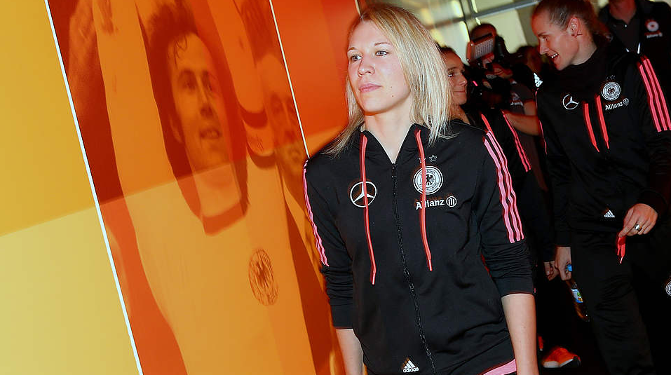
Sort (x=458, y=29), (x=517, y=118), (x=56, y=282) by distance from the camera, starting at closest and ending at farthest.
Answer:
(x=56, y=282) < (x=517, y=118) < (x=458, y=29)

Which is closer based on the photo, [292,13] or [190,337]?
[190,337]

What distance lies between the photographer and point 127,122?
68.6 inches

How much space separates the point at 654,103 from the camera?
8.60 feet

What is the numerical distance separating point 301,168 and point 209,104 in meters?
0.79

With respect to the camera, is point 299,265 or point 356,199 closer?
point 356,199

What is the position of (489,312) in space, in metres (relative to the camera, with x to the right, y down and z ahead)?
(0.36, 0.30, 1.72)

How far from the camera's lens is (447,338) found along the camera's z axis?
1677mm

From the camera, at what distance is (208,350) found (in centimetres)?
191

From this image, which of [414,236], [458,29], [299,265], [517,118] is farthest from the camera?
[458,29]

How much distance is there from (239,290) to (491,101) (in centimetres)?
241

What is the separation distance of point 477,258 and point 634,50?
346 centimetres

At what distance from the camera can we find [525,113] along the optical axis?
4420mm

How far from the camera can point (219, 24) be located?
92.1 inches

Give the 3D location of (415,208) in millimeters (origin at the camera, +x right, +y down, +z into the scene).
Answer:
(191, 50, 1736)

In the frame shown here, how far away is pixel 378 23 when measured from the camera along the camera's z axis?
1812 mm

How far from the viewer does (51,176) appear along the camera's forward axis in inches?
56.7

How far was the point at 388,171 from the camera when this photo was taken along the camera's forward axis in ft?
5.88

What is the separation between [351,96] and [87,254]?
83 cm

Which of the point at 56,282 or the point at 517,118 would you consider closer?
the point at 56,282

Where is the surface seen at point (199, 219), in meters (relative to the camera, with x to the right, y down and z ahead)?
(-0.36, 0.08, 2.00)

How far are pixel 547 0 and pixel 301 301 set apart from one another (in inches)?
60.1

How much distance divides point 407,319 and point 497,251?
29cm
